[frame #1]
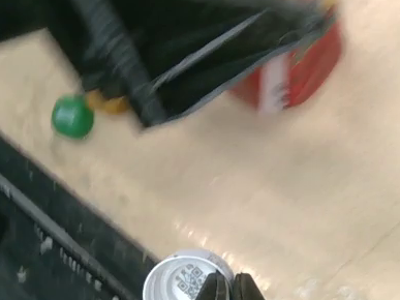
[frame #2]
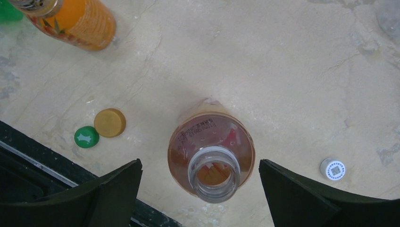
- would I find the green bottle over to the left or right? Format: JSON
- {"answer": "left"}
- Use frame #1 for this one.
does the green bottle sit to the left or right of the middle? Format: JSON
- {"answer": "left"}
